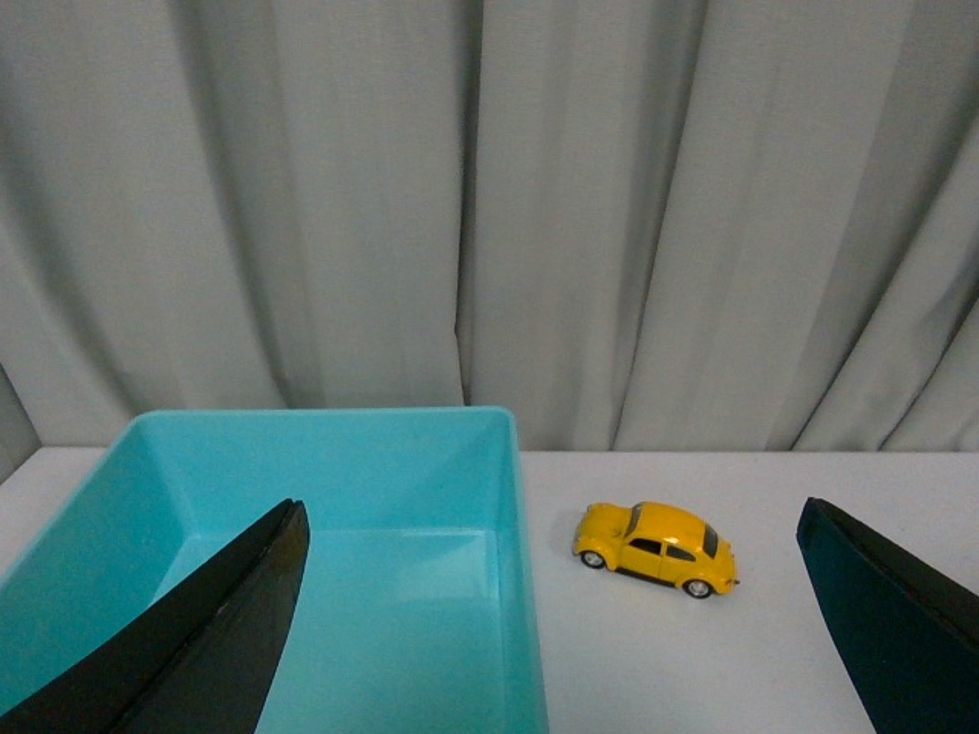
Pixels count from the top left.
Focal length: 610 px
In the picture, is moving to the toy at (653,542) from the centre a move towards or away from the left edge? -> away from
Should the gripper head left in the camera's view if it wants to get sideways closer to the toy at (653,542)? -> no
